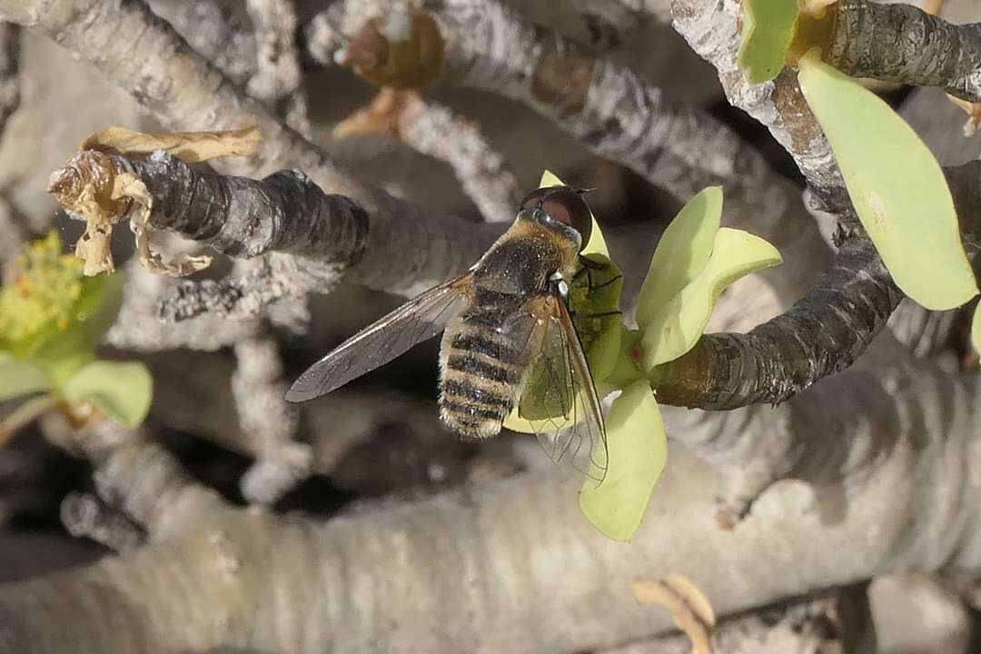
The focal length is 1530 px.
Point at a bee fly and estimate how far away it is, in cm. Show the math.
Pixel: (499, 336)
Edges: (286, 398), (587, 266)
Size in pixels = √((587 − 286)² + (398 − 266)²) = 329 px
Real size ≈ 1.6 cm
Distance from the camera = focal length × real size ÷ size in pixels = 1530 × 1.6 ÷ 329 = 7.4 cm
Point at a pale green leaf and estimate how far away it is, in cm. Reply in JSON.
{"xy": [628, 464], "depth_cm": 6.7}
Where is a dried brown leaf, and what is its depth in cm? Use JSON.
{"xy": [176, 143], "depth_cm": 7.1}
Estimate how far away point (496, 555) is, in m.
0.110
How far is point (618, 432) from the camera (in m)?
0.068
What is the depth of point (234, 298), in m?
0.090
